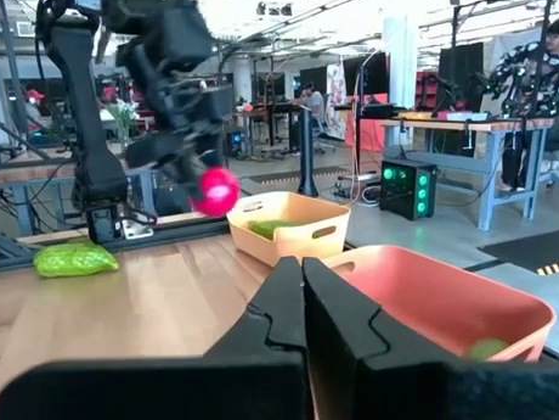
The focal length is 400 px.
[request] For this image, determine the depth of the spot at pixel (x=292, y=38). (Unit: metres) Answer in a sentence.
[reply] The spot at pixel (x=292, y=38) appears at a camera distance of 5.29m.
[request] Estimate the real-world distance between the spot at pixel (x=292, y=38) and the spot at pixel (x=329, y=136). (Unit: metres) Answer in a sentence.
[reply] The estimated distance from the spot at pixel (x=329, y=136) to the spot at pixel (x=292, y=38) is 1.40m.
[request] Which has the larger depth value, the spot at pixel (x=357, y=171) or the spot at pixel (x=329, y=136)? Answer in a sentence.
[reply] Of the spot at pixel (x=357, y=171) and the spot at pixel (x=329, y=136), the camera is farther from the spot at pixel (x=329, y=136).
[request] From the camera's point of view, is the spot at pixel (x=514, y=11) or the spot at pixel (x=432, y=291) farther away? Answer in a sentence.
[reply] From the camera's viewpoint, the farther of the spot at pixel (x=432, y=291) and the spot at pixel (x=514, y=11) is the spot at pixel (x=514, y=11).
